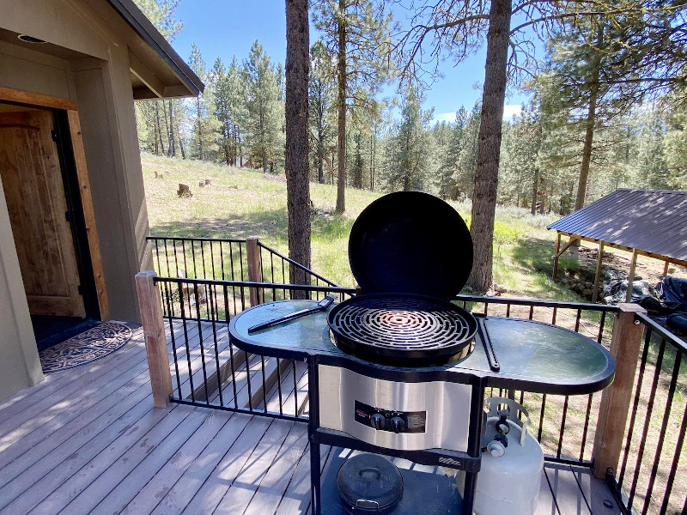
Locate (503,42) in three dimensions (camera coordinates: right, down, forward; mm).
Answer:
(2846, -3823, 6254)

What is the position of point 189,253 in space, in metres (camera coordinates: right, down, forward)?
(-3.73, -0.09, 8.52)

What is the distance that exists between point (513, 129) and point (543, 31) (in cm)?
2782

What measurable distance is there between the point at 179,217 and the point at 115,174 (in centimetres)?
857

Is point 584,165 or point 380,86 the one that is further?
point 584,165

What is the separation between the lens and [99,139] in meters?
3.88

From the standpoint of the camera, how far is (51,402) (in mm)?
2795

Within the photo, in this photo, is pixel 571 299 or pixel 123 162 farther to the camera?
pixel 571 299

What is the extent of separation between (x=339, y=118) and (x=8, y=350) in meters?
11.2

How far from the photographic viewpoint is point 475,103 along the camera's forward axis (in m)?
32.9

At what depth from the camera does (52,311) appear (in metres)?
4.17

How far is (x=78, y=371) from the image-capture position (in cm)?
323

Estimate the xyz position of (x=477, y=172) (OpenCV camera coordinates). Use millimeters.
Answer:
(2619, -1659, 6902)

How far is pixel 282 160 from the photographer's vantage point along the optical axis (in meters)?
31.8

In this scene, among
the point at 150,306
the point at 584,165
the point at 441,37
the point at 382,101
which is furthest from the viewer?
the point at 584,165

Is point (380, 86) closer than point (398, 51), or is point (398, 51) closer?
point (398, 51)

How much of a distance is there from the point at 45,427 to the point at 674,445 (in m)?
6.16

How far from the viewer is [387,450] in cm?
149

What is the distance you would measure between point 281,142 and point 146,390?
90.1 feet

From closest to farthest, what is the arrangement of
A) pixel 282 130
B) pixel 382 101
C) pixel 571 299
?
pixel 571 299 < pixel 382 101 < pixel 282 130

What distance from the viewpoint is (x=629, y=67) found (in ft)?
25.7

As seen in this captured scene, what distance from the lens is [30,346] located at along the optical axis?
297 cm

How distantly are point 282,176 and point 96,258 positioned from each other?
22.6 m
